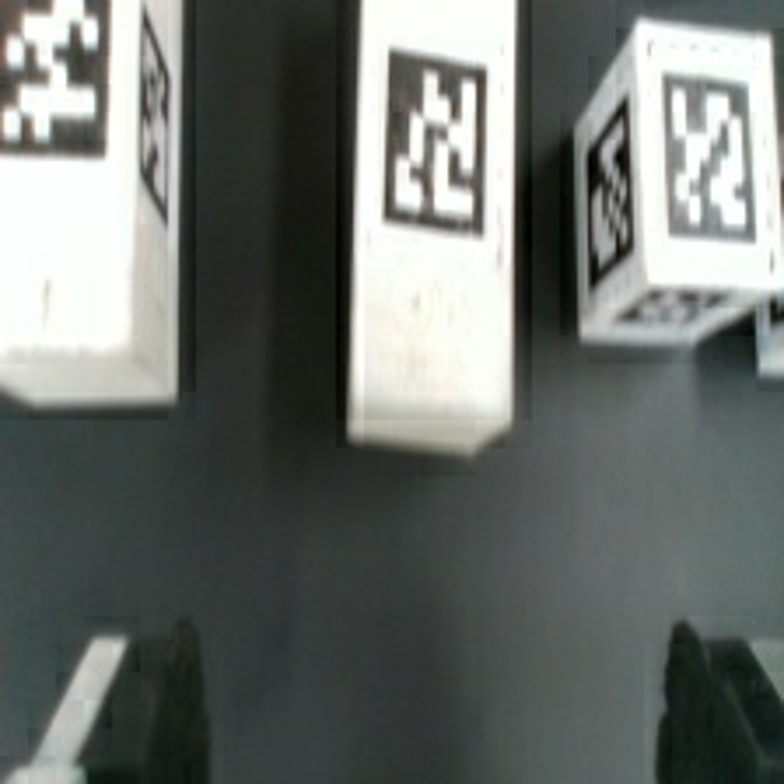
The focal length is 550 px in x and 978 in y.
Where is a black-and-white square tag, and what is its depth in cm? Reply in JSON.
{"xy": [435, 138], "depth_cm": 10.6}
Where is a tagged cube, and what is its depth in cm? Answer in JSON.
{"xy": [92, 96], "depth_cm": 9.9}
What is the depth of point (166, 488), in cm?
12.3
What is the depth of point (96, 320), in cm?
9.5
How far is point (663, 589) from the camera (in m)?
0.136
